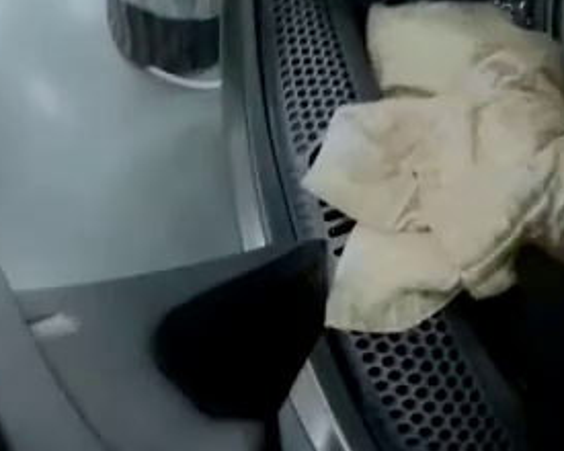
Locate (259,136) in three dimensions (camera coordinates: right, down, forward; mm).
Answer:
(-14, -46, 171)

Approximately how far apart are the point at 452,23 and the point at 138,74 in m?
0.541

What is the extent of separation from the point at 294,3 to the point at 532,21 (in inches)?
14.71

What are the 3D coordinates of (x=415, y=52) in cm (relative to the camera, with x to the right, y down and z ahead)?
(5.6, -7.6, 11.6)

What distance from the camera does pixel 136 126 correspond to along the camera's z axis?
1.606ft

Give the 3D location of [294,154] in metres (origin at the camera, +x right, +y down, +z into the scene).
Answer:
(0.005, -0.035, 0.162)

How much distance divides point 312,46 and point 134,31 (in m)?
0.411

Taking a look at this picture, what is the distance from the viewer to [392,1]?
0.249 m

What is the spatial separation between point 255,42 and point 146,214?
1.140 ft

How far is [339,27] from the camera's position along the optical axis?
0.157 metres

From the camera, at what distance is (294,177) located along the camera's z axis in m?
0.162

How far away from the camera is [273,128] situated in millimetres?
168

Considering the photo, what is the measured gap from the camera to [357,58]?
0.155 metres

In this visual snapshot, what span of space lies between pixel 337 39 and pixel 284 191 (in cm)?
9.1

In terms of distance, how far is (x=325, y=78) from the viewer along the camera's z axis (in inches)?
6.11

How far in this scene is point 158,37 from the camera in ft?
1.408

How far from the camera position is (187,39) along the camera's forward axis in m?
0.433
